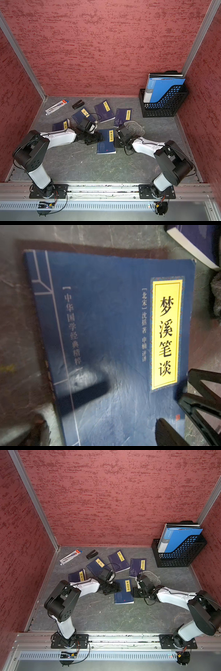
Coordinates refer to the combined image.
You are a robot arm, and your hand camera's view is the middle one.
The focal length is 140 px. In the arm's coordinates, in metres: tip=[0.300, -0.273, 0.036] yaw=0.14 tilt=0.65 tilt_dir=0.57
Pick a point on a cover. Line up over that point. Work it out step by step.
Cover: pixel (109, 331)
Going straight down, the gripper lands at: (92, 415)
Error right in the image: about 0.013 m
Error up in the image: about 0.059 m
Image right, in the arm's axes = (cos(yaw), sin(yaw)) = (cos(0.14), sin(0.14)) = (0.990, 0.140)
Image up, in the arm's axes = (-sin(yaw), cos(yaw)) = (-0.140, 0.990)
Move = error right * image right + error up * image up = 0.013 * (0.990, 0.140) + 0.059 * (-0.140, 0.990) = (0.005, 0.060) m
Target = tip + move = (0.300, -0.273) + (0.005, 0.060) = (0.305, -0.213) m
Distance to move = sqrt(0.005^2 + 0.060^2) = 0.060 m
Lined up before moving (within 0.02 m)? 0.060 >= 0.02, so no
